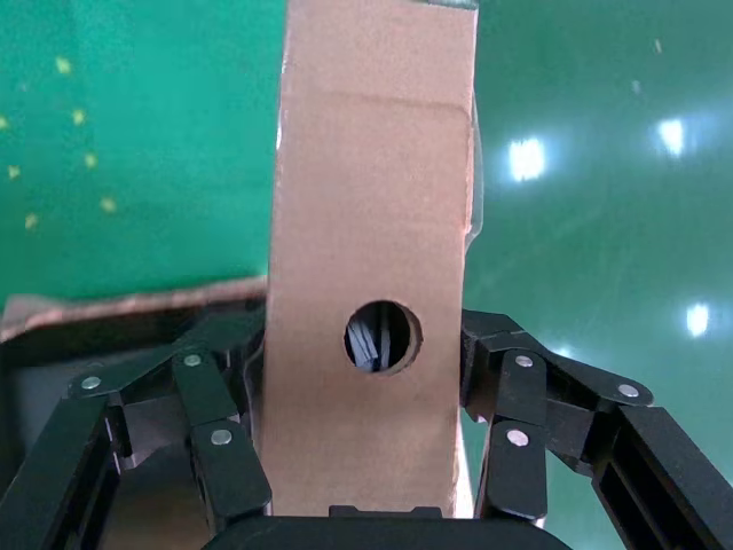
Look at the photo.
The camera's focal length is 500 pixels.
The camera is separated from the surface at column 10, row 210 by 485 mm.
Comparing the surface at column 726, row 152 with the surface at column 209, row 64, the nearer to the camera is the surface at column 209, row 64.
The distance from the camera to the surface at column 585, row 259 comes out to 749 mm.
